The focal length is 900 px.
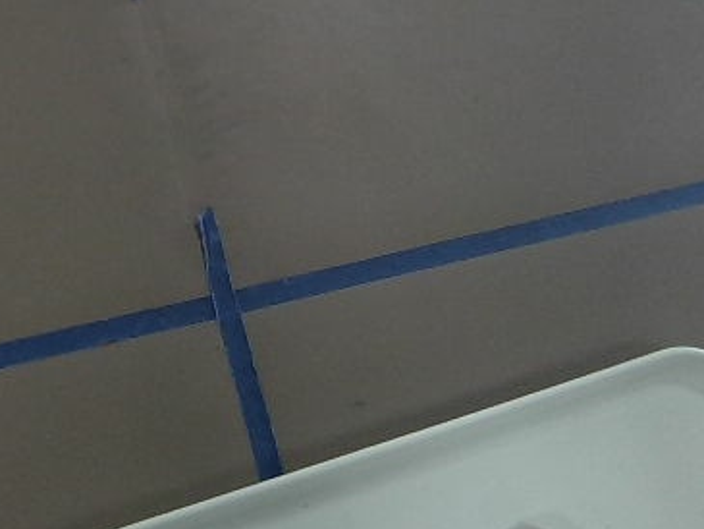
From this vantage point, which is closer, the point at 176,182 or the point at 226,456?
the point at 226,456

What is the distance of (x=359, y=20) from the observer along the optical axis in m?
0.41

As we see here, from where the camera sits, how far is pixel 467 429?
1.142 feet

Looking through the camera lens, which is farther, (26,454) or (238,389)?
(238,389)

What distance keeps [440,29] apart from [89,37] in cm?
15.8

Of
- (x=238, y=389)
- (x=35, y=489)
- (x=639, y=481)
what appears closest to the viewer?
(x=35, y=489)

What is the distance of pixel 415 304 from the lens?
0.37 meters

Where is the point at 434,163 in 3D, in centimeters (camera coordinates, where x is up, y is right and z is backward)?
(4.4, 3.5, -39.0)

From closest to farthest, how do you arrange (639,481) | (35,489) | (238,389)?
(35,489) < (238,389) < (639,481)

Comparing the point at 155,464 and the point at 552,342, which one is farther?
the point at 552,342

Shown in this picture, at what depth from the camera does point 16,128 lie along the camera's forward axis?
352 millimetres

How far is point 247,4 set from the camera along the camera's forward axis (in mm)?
394

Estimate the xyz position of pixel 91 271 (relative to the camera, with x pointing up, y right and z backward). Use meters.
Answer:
(-0.003, -0.101, -0.341)

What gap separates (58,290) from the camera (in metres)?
0.34

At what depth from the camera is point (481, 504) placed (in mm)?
348

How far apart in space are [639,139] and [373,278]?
0.14m

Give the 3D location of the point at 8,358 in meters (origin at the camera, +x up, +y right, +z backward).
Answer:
(-0.035, -0.128, -0.324)

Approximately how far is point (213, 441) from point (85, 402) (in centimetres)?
4.9

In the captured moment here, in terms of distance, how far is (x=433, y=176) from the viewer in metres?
0.39

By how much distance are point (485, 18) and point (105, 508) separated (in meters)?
0.27

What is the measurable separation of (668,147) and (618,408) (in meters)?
0.12

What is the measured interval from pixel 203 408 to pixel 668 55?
0.27 meters

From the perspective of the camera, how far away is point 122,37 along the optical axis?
1.231 ft
